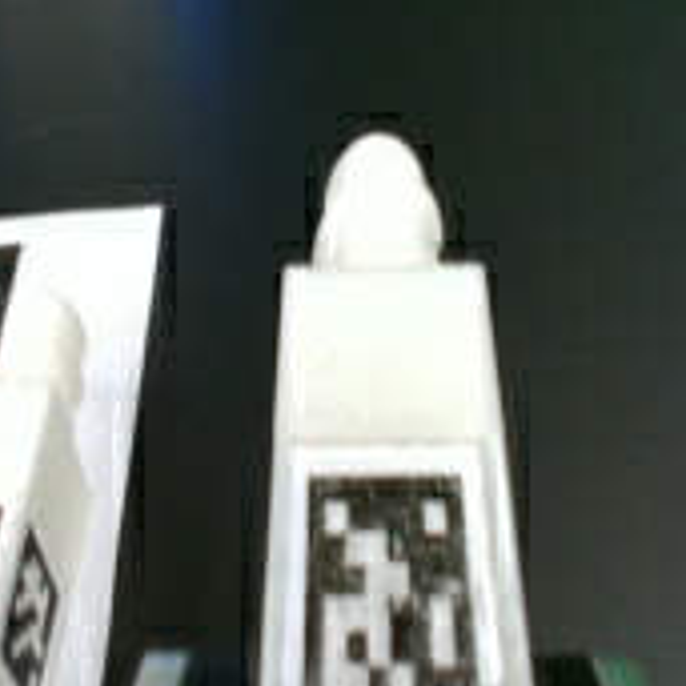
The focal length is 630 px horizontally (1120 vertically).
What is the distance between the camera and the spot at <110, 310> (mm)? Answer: 217
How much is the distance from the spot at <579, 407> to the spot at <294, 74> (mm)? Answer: 143
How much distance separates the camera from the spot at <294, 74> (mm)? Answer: 272
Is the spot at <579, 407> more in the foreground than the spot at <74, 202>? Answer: Yes
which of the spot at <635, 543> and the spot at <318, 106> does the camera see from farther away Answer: spot at <318, 106>
